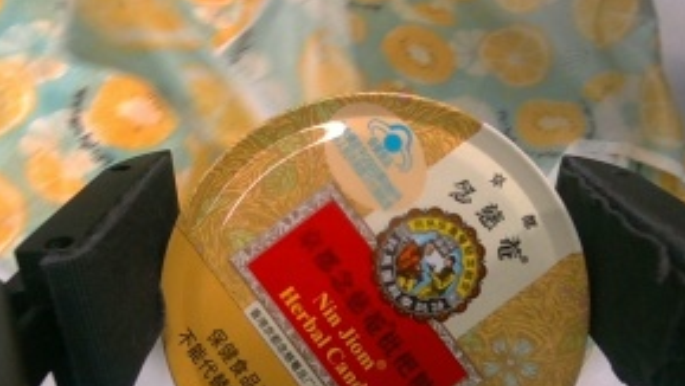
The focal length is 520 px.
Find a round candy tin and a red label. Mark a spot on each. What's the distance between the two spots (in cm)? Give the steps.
Round candy tin: pixel (375, 275), depth ≈ 7.5 cm
Red label: pixel (387, 358), depth ≈ 7.5 cm
Offset in the image plane ≈ 1.2 cm
Depth offset = 7.5 - 7.5 = 0.0 cm
Straight-line distance = sqrt(offset in the image plane^2 + depth offset^2) = sqrt(1.2^2 + 0.0^2) = 1.2 cm
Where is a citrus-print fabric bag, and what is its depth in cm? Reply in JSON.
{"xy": [31, 62], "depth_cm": 27.2}
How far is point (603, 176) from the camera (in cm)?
8.6
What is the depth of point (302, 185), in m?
0.07
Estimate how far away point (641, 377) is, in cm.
7.3
